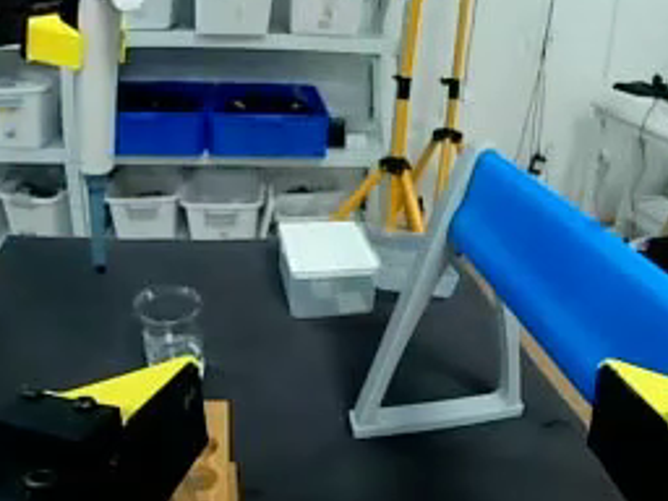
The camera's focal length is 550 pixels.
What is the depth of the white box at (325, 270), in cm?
62.4
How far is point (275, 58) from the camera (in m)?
2.338
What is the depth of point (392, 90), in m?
2.424
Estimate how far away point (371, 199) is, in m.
2.329
